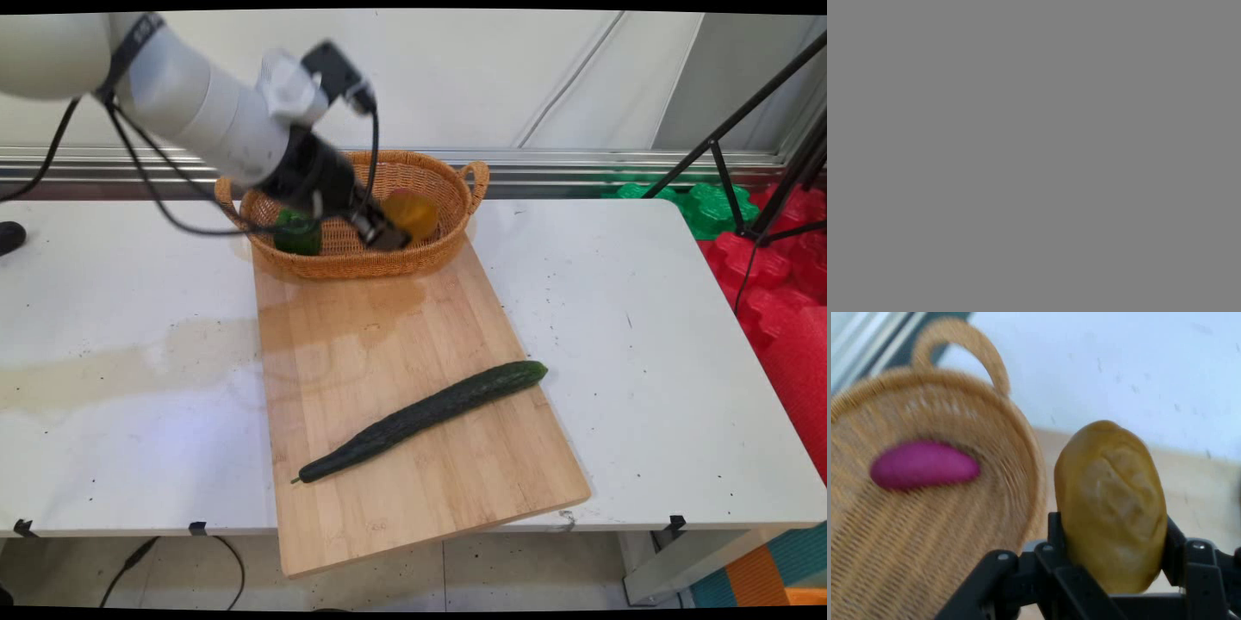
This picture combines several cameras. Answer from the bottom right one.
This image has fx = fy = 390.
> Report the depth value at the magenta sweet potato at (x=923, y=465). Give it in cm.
40.0 cm.
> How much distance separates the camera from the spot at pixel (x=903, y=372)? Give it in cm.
41.0 cm.
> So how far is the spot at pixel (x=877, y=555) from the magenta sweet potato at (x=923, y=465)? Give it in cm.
10.1 cm.
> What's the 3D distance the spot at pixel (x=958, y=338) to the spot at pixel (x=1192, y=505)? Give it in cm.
29.1 cm.
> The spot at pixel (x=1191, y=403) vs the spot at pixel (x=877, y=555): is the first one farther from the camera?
Yes.
